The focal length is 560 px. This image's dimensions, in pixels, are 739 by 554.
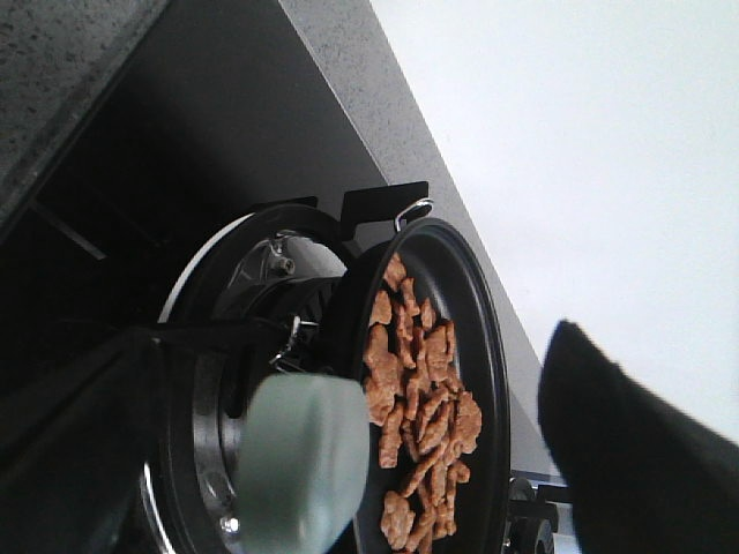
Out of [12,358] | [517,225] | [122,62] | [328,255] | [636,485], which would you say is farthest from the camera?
[517,225]

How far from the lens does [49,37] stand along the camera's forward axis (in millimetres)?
187

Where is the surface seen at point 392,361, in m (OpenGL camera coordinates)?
(0.009, -0.044, -0.227)

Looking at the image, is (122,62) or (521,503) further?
(521,503)

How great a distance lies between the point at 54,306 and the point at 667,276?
55.0cm

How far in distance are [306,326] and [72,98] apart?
0.110 meters

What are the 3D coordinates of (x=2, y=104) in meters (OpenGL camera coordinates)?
(-0.111, 0.044, -0.172)

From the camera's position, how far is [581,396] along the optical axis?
92 millimetres

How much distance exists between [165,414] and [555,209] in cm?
42.0

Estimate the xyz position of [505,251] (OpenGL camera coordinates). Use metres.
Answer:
(0.142, 0.000, -0.599)

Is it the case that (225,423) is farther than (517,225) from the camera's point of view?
No

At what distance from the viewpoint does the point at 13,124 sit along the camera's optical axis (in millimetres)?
174

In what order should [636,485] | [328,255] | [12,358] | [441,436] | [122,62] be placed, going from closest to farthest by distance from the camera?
[636,485] < [12,358] < [122,62] < [441,436] < [328,255]

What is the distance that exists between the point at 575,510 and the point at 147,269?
0.548 feet

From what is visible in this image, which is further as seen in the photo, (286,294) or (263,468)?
(286,294)

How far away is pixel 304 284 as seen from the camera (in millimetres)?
255

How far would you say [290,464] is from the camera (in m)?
0.089

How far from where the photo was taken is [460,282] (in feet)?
0.919

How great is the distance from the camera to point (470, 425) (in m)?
0.269

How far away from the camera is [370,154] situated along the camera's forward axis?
0.384m

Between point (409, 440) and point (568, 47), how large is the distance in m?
0.290

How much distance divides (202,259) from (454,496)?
153 mm

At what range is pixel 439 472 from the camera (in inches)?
9.56
